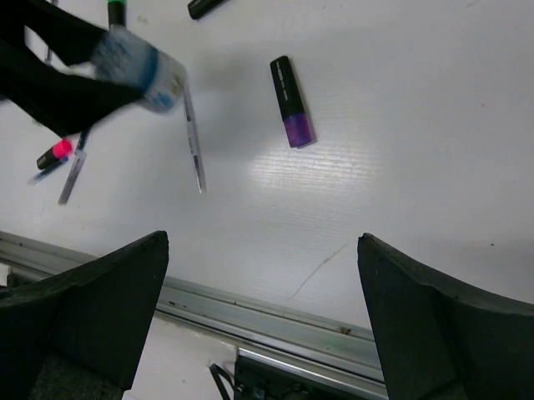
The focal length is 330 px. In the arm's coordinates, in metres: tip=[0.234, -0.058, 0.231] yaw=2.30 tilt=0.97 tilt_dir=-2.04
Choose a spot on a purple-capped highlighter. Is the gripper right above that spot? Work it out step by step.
Purple-capped highlighter: at (289, 102)
Going straight down, the gripper lands at: (369, 216)
Gap right in the image ≈ -0.083 m
Gap up in the image ≈ 0.126 m
Image right, in the arm's axes = (cos(yaw), sin(yaw)) = (cos(2.30), sin(2.30)) = (-0.666, 0.746)
Image up, in the arm's axes = (-sin(yaw), cos(yaw)) = (-0.746, -0.666)
Move = gap right * image right + gap up * image up = -0.083 * (-0.666, 0.746) + 0.126 * (-0.746, -0.666) = (-0.039, -0.146) m
Goal = tip + move = (0.234, -0.058) + (-0.039, -0.146) = (0.195, -0.204) m
Distance to move = sqrt((-0.039)^2 + (-0.146)^2) = 0.151 m
Lined up (within 0.02 m)? 0.151 >= 0.02, so no
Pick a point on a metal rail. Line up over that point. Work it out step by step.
Metal rail: at (275, 308)
Going straight down, the gripper lands at: (369, 216)
Gap right in the image ≈ -0.114 m
Gap up in the image ≈ -0.117 m
Image right, in the arm's axes = (cos(yaw), sin(yaw)) = (cos(2.30), sin(2.30)) = (-0.666, 0.746)
Image up, in the arm's axes = (-sin(yaw), cos(yaw)) = (-0.746, -0.666)
Move = gap right * image right + gap up * image up = -0.114 * (-0.666, 0.746) + (-0.117) * (-0.746, -0.666) = (0.163, -0.007) m
Goal = tip + move = (0.234, -0.058) + (0.163, -0.007) = (0.397, -0.065) m
Distance to move = sqrt(0.163^2 + (-0.007)^2) = 0.163 m
Already lined up (within 0.02 m)? 0.163 >= 0.02, so no
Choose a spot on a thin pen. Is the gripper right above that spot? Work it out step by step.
Thin pen: at (193, 137)
Going straight down, the gripper lands at: (369, 216)
Gap right in the image ≈ -0.237 m
Gap up in the image ≈ 0.102 m
Image right, in the arm's axes = (cos(yaw), sin(yaw)) = (cos(2.30), sin(2.30)) = (-0.666, 0.746)
Image up, in the arm's axes = (-sin(yaw), cos(yaw)) = (-0.746, -0.666)
Move = gap right * image right + gap up * image up = -0.237 * (-0.666, 0.746) + 0.102 * (-0.746, -0.666) = (0.082, -0.245) m
Goal = tip + move = (0.234, -0.058) + (0.082, -0.245) = (0.316, -0.303) m
Distance to move = sqrt(0.082^2 + (-0.245)^2) = 0.258 m
Lined up (within 0.02 m)? 0.258 >= 0.02, so no
